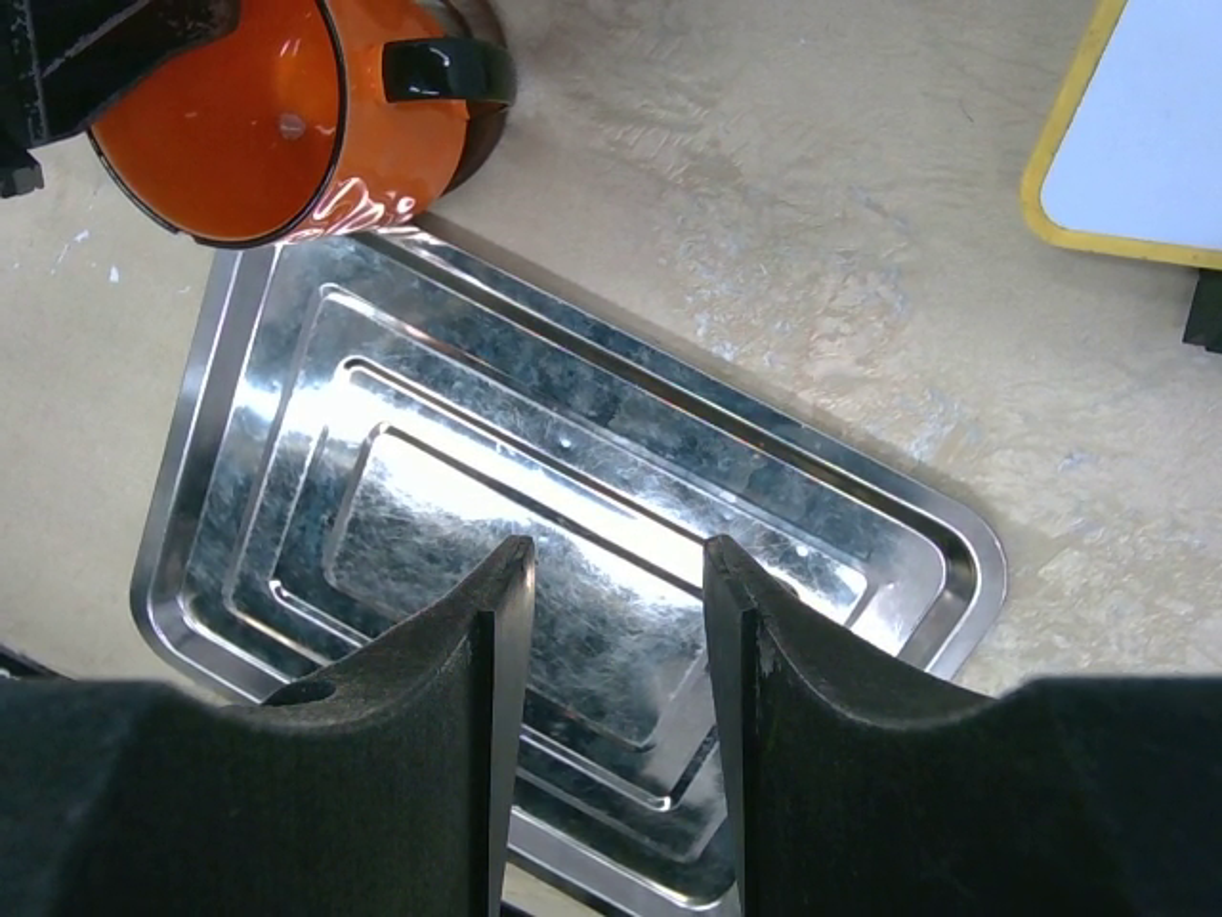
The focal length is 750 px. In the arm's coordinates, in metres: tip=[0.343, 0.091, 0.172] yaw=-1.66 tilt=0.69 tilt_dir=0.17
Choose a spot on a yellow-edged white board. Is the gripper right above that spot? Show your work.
Yellow-edged white board: pixel (1146, 115)
Going straight down, the gripper lands at: (701, 418)
Offset right in the picture ≈ 0.126 m
Offset up in the picture ≈ 0.098 m
Picture right, in the arm's axes = (cos(yaw), sin(yaw)) = (cos(-1.66), sin(-1.66)) = (-0.089, -0.996)
Picture up, in the arm's axes = (-sin(yaw), cos(yaw)) = (0.996, -0.089)
Move = offset right · picture right + offset up · picture up = 0.126 · (-0.089, -0.996) + 0.098 · (0.996, -0.089) = (0.086, -0.134) m
New position = tip + move = (0.343, 0.091) + (0.086, -0.134) = (0.429, -0.043) m
Distance to move = √(0.086² + (-0.134)²) = 0.159 m
Lined up (within 0.02 m)? 0.159 ≥ 0.02, so no
